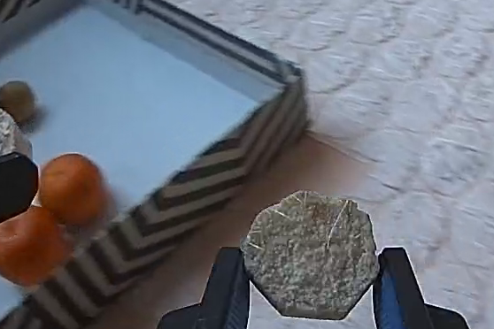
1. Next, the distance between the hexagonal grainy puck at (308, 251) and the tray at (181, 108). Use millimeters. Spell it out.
One hundred seventy-six millimetres.
